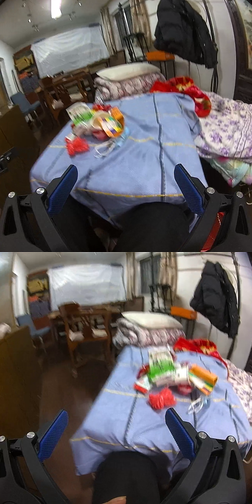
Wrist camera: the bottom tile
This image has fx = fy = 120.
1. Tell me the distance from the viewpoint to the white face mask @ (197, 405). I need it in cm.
That's 28.3 centimeters.
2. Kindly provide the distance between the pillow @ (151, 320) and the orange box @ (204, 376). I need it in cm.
They're about 103.4 centimeters apart.
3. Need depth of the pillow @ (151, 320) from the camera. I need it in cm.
Roughly 113.1 centimeters.
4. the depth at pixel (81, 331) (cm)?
Close to 101.8 centimeters.
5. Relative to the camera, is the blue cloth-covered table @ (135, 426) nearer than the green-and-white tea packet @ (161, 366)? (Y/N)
Y
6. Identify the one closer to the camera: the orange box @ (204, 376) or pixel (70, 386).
The closer one is the orange box @ (204, 376).
